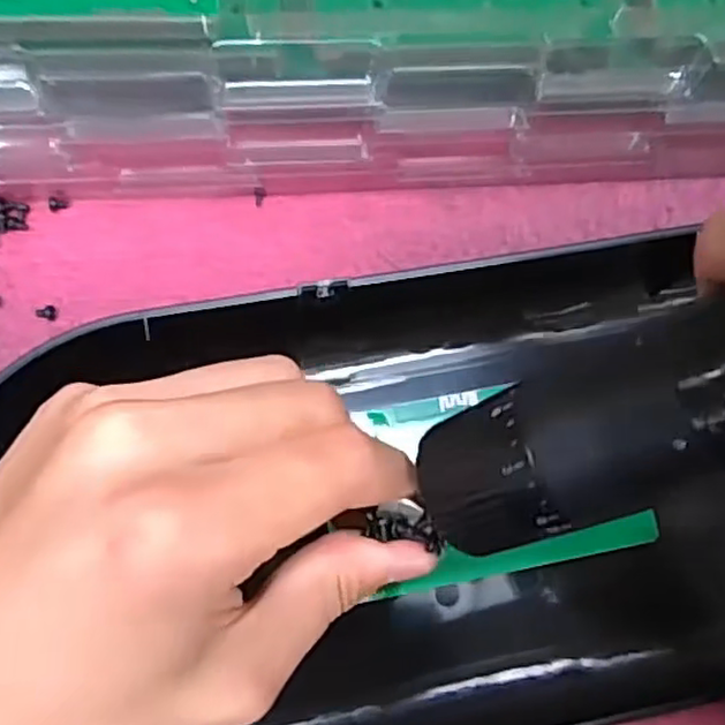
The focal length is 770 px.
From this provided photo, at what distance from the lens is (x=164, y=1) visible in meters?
0.23

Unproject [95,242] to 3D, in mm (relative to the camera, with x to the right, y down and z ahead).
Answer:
(-93, -41, 268)

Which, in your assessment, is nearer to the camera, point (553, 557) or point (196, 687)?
point (196, 687)

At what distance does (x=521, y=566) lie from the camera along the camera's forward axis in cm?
25.3

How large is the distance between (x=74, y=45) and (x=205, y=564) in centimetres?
16.5

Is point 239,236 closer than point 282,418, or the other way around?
point 282,418

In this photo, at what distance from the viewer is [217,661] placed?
0.16m

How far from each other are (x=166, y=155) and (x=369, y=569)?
16.2 centimetres

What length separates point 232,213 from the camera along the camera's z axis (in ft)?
0.90

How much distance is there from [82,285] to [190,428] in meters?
0.13

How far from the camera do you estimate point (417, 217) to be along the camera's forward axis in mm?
281

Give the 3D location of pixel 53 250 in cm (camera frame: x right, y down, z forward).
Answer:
(-10.6, -3.8, 26.6)

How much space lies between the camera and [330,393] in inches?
7.17

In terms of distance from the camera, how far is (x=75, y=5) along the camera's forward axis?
227 mm

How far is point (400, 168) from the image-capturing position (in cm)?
27.9

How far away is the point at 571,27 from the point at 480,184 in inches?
2.38

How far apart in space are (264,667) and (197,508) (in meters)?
0.05

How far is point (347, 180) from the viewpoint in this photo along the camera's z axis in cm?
27.9

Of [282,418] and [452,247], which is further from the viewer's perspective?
[452,247]

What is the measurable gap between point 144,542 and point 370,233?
0.17 meters

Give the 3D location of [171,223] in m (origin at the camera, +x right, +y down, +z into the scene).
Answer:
(-0.067, -0.049, 0.272)
